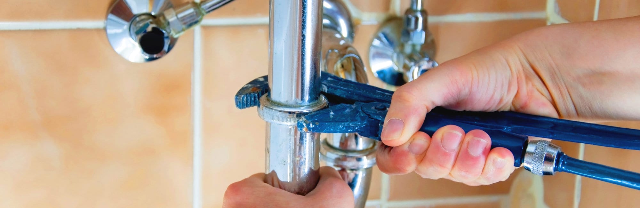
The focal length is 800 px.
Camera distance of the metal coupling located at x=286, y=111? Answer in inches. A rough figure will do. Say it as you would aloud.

Twenty inches

